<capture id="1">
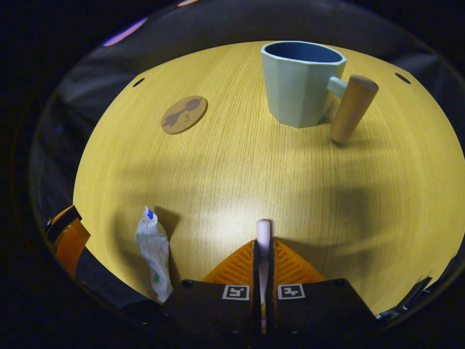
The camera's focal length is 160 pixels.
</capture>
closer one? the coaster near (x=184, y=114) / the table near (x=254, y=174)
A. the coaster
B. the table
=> B.
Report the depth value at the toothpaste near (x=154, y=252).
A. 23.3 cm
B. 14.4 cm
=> B.
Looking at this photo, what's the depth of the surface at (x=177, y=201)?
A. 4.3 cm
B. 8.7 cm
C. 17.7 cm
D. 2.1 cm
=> C.
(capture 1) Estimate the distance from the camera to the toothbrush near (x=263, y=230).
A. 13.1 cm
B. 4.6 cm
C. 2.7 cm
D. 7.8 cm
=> A.
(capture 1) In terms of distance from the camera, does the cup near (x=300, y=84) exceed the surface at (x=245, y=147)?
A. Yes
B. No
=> B.
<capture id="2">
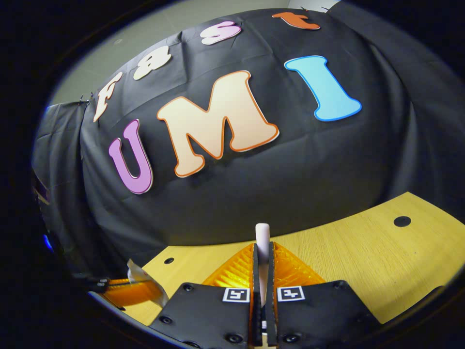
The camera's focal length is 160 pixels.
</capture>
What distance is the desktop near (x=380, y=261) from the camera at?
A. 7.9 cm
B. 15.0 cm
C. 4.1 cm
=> B.
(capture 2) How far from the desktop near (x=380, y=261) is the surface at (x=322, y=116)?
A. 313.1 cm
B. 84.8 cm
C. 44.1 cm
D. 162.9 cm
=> C.
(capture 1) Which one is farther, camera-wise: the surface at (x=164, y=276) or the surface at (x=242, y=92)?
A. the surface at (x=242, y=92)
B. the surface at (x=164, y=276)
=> A.
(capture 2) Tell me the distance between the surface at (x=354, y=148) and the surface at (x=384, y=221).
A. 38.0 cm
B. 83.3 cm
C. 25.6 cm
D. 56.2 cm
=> C.
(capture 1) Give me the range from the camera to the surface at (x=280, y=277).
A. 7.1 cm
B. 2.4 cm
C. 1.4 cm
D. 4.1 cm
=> A.
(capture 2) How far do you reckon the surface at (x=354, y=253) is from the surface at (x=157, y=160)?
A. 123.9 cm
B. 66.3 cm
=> B.
